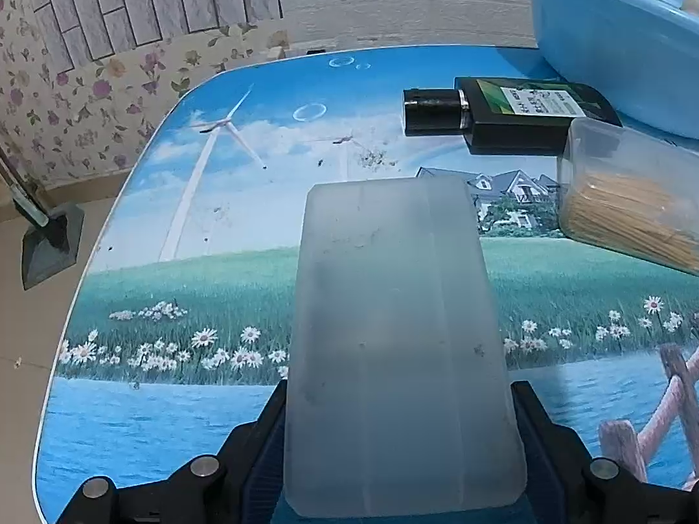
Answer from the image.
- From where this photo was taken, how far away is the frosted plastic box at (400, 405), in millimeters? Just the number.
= 97
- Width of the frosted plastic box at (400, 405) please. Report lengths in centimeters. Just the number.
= 5.8
